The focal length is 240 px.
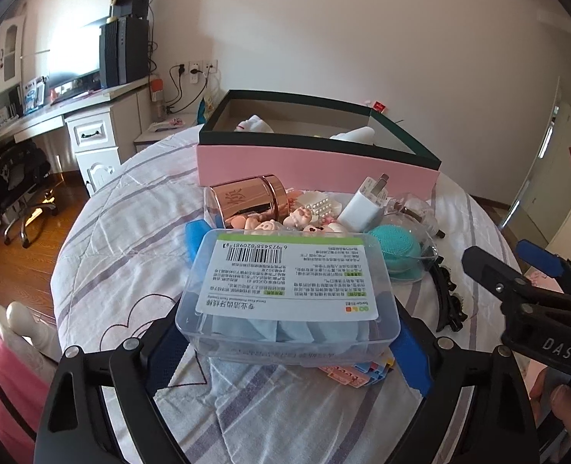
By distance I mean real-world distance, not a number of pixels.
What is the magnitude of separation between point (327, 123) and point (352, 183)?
0.23 metres

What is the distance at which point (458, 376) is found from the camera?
0.05 meters

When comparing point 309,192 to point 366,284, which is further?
point 309,192

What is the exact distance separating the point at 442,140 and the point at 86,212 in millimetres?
2081

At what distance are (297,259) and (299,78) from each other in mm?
1399

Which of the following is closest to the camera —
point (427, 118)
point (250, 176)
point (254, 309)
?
point (254, 309)

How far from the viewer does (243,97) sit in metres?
0.37

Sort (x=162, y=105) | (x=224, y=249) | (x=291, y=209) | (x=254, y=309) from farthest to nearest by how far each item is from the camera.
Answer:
(x=162, y=105) → (x=291, y=209) → (x=224, y=249) → (x=254, y=309)

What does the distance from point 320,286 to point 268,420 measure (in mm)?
76

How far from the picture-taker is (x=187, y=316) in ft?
0.27

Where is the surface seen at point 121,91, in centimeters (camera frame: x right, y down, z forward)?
(-72.7, -62.0, 71.7)

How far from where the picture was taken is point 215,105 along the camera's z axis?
1206 mm

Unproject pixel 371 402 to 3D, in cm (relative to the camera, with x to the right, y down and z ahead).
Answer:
(4.7, 9.5, 9.9)

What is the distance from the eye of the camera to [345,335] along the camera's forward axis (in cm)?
7.9

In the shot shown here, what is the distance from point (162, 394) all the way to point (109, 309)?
66 millimetres

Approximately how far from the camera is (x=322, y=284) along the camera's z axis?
0.09 meters

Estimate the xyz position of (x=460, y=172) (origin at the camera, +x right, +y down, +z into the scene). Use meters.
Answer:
(1.628, -0.546, 1.699)

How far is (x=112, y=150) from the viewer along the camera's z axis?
809 mm

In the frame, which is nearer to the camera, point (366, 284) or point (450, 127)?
point (366, 284)

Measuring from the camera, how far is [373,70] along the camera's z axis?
1.14 meters

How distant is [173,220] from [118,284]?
7.3 cm

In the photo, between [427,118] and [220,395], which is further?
[427,118]

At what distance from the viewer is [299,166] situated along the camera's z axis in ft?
0.75
